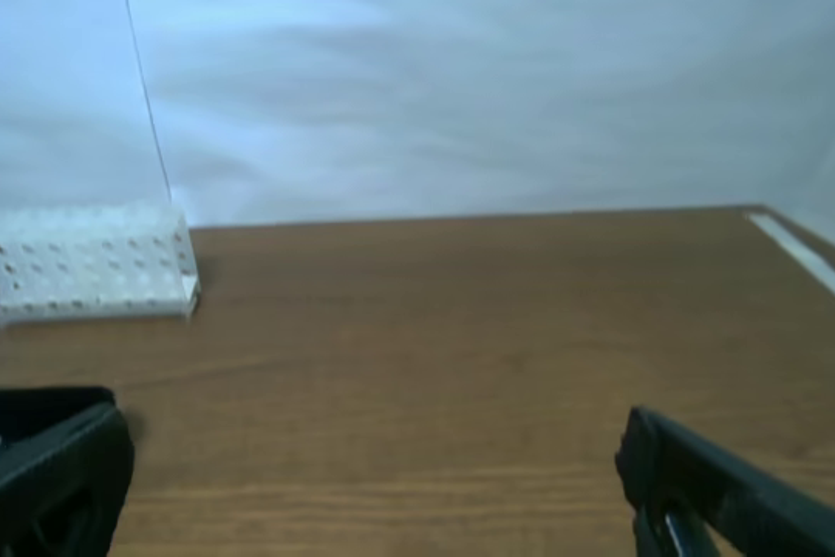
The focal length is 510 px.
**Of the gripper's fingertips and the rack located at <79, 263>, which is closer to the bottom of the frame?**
The gripper's fingertips.

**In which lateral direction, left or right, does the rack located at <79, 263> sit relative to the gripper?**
Left.

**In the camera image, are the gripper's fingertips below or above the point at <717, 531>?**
Above.

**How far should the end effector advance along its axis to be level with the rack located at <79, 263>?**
29.4 cm.

